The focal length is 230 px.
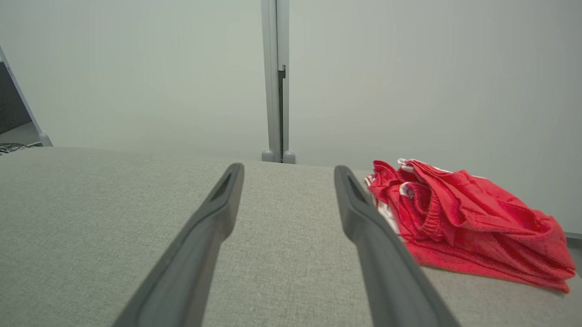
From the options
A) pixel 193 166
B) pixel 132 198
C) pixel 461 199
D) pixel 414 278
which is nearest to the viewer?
pixel 414 278

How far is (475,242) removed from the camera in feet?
0.76

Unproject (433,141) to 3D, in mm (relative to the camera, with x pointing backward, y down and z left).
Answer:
(-640, -62, -403)

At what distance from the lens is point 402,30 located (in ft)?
1.73

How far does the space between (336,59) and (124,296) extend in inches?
24.01

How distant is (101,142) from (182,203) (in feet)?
2.69

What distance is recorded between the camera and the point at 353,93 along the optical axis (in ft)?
2.03

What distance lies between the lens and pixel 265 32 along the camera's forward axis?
0.58m

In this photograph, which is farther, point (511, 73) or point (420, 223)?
point (511, 73)

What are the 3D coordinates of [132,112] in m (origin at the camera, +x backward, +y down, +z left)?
(-0.784, -0.179, 0.550)

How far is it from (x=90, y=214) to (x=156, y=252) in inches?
5.32

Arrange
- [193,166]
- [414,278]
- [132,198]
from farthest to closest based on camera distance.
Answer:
1. [193,166]
2. [132,198]
3. [414,278]

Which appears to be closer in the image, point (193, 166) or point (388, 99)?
point (193, 166)

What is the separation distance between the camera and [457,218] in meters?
0.22

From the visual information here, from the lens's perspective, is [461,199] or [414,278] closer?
[414,278]

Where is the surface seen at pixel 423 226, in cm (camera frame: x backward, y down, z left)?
(-24.0, 6.7, -14.0)

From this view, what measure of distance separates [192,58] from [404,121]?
630 millimetres

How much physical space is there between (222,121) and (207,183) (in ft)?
1.32

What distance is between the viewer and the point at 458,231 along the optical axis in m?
0.23

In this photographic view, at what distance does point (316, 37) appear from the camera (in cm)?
56.9

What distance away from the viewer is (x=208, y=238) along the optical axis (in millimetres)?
71

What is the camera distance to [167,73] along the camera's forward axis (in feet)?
2.26

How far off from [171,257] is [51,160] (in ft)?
2.02
